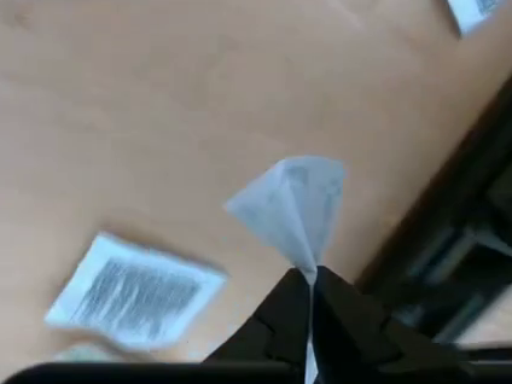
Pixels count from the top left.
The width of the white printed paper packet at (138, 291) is six centimetres.
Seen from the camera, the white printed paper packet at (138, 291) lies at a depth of seventeen centimetres.
